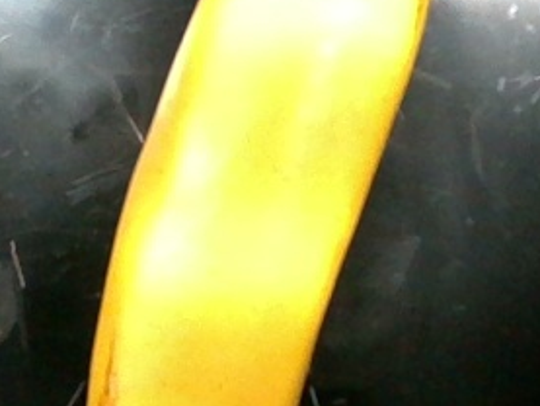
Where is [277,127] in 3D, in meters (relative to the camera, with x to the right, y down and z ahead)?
(0.001, -0.011, 0.110)

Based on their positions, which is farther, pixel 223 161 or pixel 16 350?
pixel 16 350

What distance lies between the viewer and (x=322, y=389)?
0.520ft

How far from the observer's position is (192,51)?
112 millimetres

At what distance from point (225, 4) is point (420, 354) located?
85 millimetres

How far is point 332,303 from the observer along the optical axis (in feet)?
0.507

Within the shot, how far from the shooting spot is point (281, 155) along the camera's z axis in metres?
0.111

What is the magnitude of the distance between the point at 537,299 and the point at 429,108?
4.5 centimetres

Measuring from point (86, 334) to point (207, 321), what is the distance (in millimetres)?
50

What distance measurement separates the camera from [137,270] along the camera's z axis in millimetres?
114

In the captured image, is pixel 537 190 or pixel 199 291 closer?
pixel 199 291

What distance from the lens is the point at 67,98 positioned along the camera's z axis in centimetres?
14.5

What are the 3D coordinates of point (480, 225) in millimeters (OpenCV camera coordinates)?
(42, 4, 151)

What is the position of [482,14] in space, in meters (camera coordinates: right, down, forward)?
(0.040, -0.036, 0.143)

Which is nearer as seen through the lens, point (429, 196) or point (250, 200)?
point (250, 200)

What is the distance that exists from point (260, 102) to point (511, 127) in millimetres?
62

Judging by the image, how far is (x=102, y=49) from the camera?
0.143 meters

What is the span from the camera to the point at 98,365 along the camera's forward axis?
0.120 metres

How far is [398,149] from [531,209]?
2.9cm

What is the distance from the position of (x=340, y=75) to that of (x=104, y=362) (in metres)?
0.057

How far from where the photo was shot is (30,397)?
0.158m
